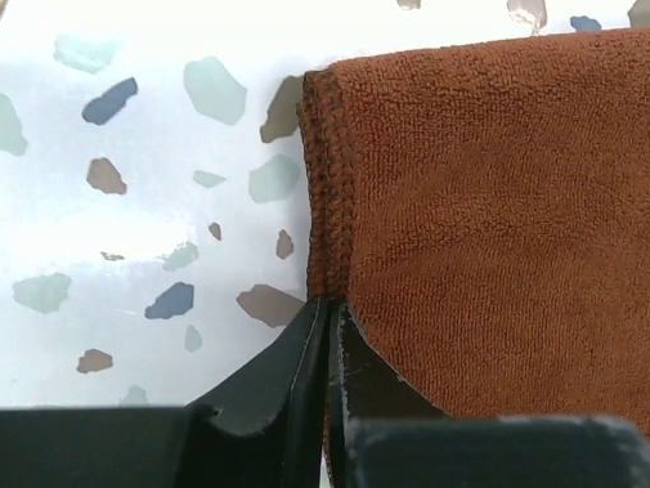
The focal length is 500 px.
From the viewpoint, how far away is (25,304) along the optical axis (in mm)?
145

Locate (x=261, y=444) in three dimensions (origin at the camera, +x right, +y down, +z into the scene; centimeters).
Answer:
(-0.6, 1.8, 4.6)

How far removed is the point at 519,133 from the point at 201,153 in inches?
3.39

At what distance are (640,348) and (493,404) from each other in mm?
53

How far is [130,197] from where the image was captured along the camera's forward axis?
0.458 feet

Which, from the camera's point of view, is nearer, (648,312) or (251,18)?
(251,18)

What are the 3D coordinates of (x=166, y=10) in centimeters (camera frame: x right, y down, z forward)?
(-4.0, -5.9, 12.7)

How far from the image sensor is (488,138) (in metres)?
0.13

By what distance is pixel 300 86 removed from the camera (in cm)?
13.6

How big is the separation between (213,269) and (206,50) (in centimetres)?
6.0

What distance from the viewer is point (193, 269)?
14.8 cm

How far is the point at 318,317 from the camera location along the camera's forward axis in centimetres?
12.9

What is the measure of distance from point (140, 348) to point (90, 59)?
0.08 m

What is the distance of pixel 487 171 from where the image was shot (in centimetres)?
13.5

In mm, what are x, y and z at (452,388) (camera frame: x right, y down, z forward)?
(40, 45, 154)

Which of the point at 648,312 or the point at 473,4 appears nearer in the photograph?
the point at 473,4

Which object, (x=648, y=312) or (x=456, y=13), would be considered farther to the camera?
(x=648, y=312)

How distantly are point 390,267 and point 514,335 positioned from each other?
0.05 meters

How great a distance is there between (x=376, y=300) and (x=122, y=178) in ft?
0.26

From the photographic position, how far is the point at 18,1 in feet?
0.40

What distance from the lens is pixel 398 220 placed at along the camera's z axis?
0.14 m
